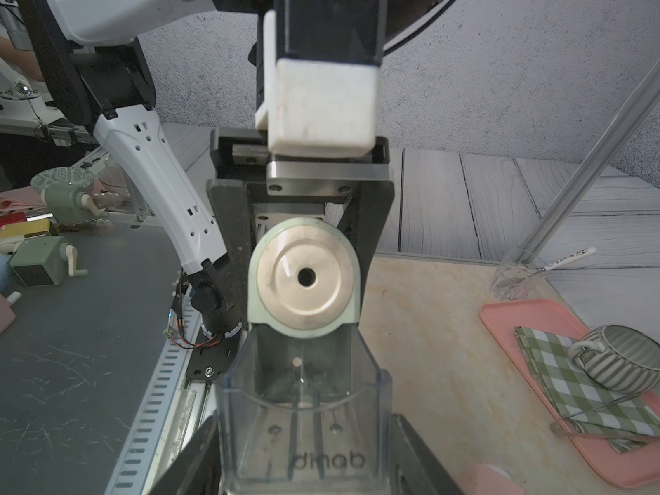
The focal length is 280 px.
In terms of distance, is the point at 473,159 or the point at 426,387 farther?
the point at 473,159

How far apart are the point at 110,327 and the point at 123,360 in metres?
0.07

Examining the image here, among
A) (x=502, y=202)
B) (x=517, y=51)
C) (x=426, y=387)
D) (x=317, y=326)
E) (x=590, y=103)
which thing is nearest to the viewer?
(x=317, y=326)

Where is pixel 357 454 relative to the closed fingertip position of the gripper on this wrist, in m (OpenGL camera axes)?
(0.015, -0.005, 0.008)

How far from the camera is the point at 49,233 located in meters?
0.49

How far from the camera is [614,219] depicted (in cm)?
63.4

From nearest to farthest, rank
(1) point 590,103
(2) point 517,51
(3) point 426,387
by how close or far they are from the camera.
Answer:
(3) point 426,387 → (2) point 517,51 → (1) point 590,103

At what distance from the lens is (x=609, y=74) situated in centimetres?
57.3

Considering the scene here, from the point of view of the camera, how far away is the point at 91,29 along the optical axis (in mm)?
237

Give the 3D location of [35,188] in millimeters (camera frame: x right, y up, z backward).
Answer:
(-624, 117, -543)

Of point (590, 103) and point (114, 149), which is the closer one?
point (114, 149)

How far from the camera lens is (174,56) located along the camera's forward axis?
1.790 ft

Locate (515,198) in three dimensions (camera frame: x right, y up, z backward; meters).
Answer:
(0.442, 0.107, -0.712)

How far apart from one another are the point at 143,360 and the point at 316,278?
0.41 metres

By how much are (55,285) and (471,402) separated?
728mm

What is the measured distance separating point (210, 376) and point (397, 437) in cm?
38.1

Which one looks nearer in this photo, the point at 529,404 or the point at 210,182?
the point at 210,182

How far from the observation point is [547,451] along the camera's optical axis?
1.350ft

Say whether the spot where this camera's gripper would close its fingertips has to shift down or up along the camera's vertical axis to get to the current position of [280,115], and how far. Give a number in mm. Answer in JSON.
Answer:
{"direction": "up", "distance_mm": 89}

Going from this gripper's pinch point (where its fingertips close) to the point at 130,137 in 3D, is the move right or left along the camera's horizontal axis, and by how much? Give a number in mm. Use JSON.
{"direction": "left", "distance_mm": 214}

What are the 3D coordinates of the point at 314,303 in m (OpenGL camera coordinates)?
(-0.007, -0.024, -0.123)

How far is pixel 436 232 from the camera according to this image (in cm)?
73.4

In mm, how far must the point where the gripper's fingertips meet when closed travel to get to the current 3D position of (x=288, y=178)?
100

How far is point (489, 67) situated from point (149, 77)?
0.57 m

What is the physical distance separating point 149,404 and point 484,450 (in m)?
0.47

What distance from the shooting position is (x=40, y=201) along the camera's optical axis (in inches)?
22.62

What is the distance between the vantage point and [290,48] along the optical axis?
73 millimetres
